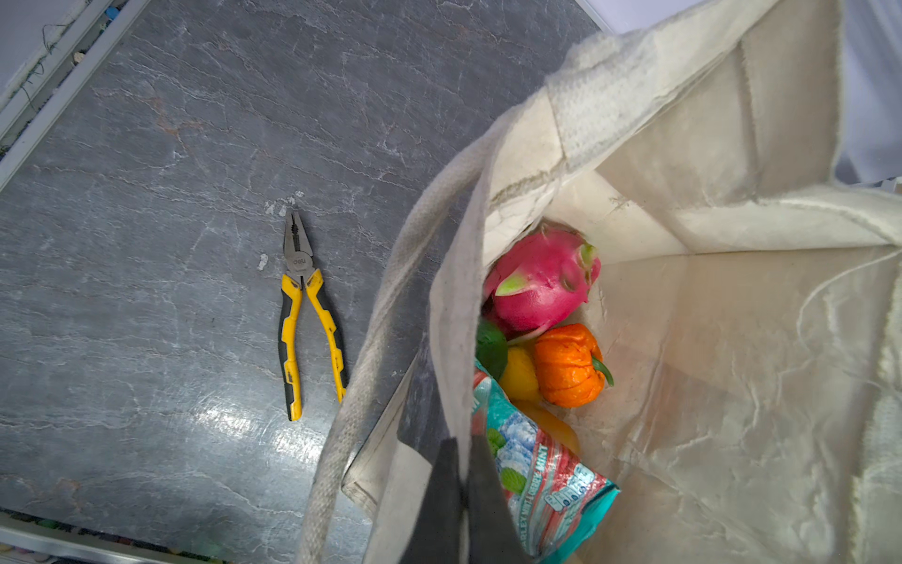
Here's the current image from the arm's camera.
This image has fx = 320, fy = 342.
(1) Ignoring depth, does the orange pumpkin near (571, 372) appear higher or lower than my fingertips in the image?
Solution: The orange pumpkin near (571, 372) is higher in the image.
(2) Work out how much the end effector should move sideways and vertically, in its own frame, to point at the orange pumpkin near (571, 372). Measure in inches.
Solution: Move the gripper 3.9 inches right and 3.8 inches down.
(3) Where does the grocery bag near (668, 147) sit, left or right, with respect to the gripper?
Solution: Easy: right.
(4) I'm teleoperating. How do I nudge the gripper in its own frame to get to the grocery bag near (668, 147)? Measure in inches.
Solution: The fingertips will meet the grocery bag near (668, 147) after a gripper-frame move of 4.0 inches right, 2.9 inches up and 3.7 inches forward.
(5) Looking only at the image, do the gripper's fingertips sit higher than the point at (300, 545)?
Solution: Yes.
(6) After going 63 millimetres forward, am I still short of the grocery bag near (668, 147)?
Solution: yes
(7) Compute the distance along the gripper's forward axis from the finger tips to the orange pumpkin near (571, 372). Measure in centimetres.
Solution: I'd say 14.1 centimetres.
